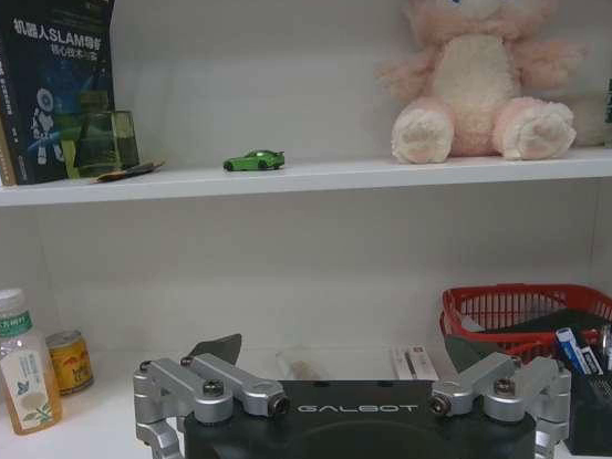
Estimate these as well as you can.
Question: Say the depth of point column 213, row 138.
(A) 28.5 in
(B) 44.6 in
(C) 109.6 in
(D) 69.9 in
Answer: (A)

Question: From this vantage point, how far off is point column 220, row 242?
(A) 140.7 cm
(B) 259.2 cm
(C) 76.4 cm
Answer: (C)

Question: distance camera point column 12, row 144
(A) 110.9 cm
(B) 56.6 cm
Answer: (B)

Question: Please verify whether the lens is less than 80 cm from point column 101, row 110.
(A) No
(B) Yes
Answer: (B)

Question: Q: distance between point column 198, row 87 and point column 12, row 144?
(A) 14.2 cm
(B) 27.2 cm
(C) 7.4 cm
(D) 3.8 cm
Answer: (B)

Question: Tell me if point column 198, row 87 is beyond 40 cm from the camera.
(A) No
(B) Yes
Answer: (B)

